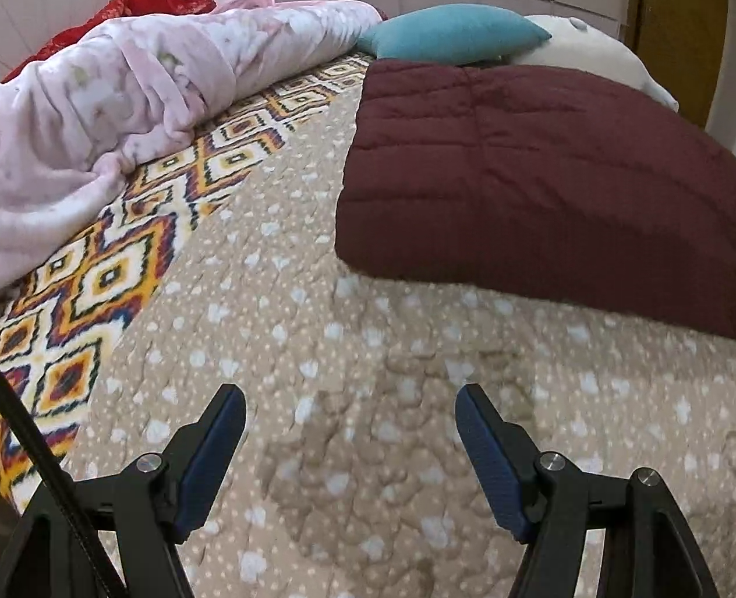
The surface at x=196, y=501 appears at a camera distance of 0.064 m.
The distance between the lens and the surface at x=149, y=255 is 0.300 m.
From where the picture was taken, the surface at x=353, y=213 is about 0.226 m away.
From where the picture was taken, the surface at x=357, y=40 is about 0.837 m away.
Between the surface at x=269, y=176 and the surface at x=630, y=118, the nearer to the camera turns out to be the surface at x=630, y=118.
